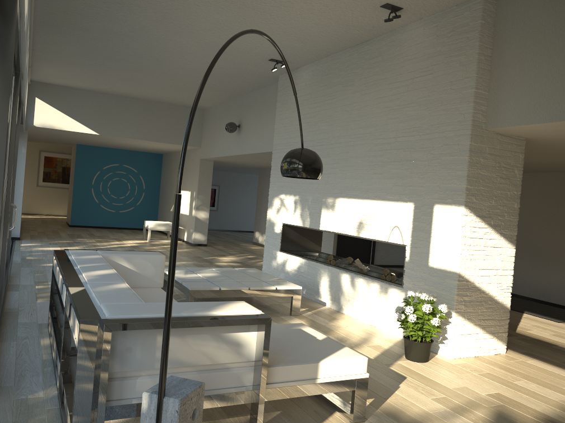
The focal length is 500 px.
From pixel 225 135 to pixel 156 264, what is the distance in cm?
583

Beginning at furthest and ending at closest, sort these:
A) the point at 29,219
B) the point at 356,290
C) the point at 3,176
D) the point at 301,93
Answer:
the point at 29,219
the point at 301,93
the point at 356,290
the point at 3,176

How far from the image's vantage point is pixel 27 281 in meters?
5.81

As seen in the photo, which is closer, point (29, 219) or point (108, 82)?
point (108, 82)

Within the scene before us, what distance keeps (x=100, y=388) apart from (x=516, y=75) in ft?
12.2

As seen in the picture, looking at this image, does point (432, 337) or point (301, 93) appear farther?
point (301, 93)

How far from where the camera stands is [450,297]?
4208 millimetres

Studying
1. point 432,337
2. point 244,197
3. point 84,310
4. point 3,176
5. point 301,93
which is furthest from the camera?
point 244,197

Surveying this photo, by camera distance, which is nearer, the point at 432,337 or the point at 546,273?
the point at 432,337

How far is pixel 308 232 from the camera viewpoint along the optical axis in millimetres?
7211

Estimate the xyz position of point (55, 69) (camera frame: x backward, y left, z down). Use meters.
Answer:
(-8.23, 3.77, -2.37)

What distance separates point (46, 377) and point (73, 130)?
25.3 ft

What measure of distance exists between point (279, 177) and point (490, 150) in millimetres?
3451

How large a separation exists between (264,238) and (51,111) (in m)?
5.49

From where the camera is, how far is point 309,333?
3.21 metres

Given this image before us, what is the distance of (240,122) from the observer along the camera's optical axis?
358 inches

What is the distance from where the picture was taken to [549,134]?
4177 mm

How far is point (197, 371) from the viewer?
237 centimetres

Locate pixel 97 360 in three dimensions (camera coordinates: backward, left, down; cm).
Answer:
(-213, 79, 64)

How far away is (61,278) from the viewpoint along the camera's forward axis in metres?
4.08

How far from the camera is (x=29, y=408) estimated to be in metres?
2.64

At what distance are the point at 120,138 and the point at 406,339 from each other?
26.9ft

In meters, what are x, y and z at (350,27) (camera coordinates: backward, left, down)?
(-5.13, -0.70, -1.91)
